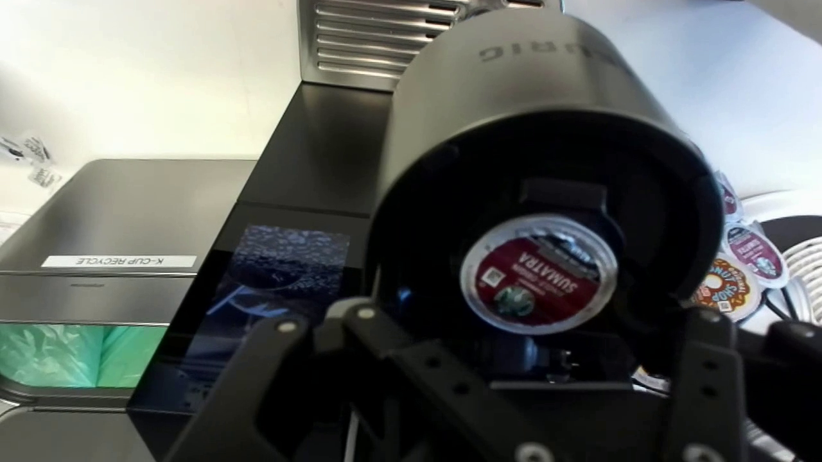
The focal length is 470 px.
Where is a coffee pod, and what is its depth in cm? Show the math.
Pixel: (539, 275)
Edge pixels: (460, 285), (617, 263)
Span in pixels = sqrt((617 - 460)^2 + (285 - 263)^2) = 159 px
Real span ≈ 5.0 cm
Distance from the camera = focal length * real span / span in pixels = 470 * 5.0 / 159 = 14.8 cm
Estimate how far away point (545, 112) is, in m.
0.13
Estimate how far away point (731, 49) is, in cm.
39.6
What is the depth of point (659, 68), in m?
0.41
